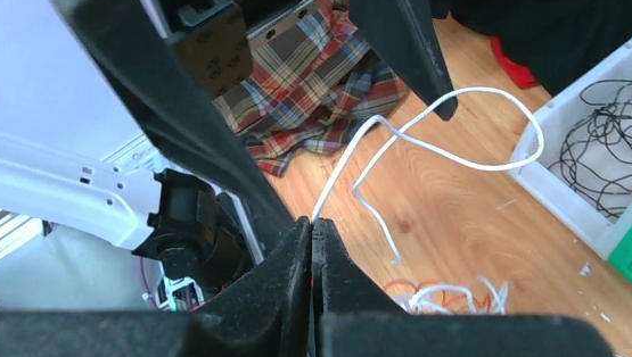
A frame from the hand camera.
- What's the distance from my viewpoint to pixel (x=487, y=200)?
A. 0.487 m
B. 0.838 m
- A
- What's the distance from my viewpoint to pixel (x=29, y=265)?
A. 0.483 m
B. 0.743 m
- B
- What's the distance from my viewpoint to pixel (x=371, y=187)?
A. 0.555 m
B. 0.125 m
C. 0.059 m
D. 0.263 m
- A
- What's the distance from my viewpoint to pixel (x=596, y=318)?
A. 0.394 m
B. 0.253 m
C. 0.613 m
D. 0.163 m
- A
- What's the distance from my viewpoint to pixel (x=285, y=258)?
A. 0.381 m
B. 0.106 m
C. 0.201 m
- B
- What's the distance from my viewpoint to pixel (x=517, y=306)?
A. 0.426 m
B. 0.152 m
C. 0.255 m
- A
